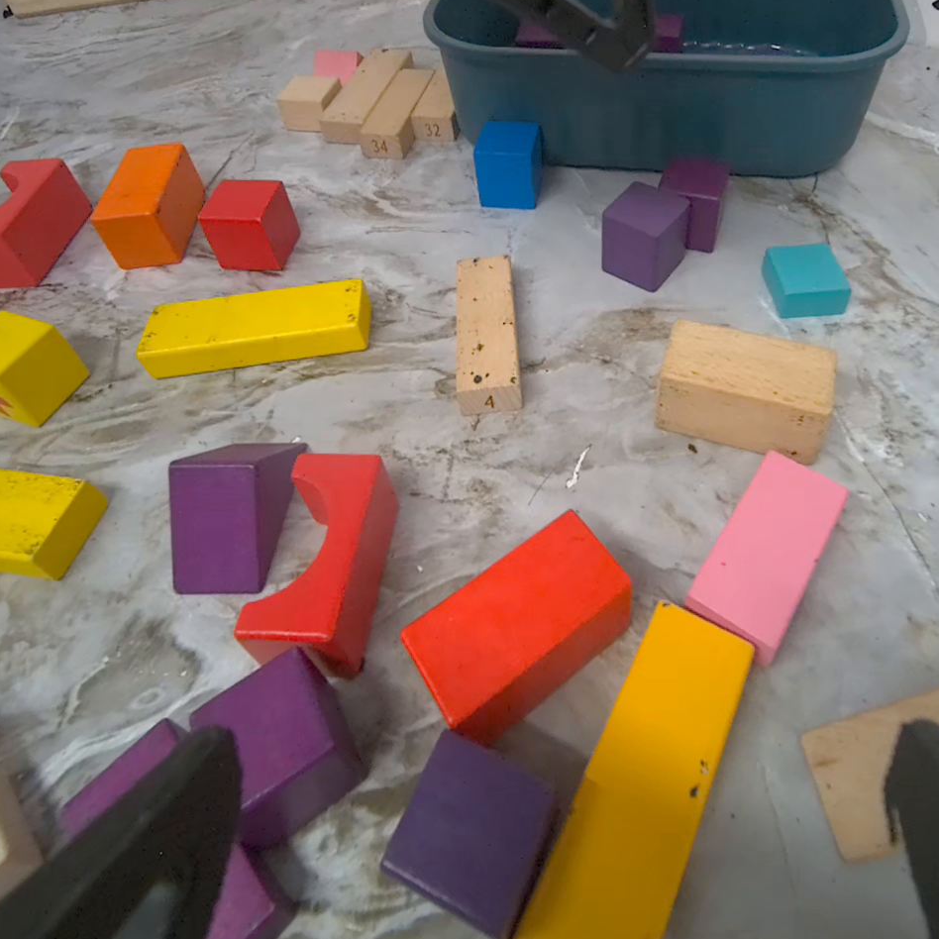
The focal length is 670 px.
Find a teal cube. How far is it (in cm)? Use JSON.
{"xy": [803, 273], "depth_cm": 28.8}
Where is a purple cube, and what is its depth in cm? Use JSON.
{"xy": [467, 847], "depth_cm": 14.8}
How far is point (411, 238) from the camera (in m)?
0.34
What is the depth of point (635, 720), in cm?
17.6
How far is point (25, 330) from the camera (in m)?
0.26
